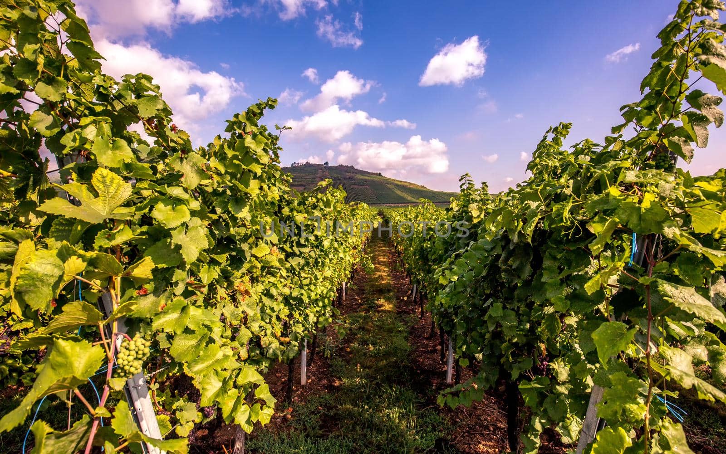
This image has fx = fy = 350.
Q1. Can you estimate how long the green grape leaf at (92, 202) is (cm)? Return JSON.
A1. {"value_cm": 17.0}

